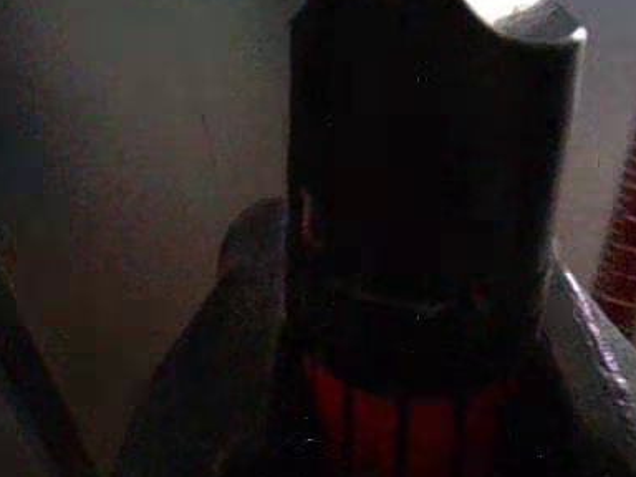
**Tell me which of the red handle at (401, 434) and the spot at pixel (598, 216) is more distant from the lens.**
spot at pixel (598, 216)

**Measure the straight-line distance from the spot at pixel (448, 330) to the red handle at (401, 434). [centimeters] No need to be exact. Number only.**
1

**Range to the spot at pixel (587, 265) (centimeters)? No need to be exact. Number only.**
89

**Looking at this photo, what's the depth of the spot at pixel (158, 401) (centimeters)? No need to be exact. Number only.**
6

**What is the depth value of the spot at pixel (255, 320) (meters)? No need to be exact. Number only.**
0.07

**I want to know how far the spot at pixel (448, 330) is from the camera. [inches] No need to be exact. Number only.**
2

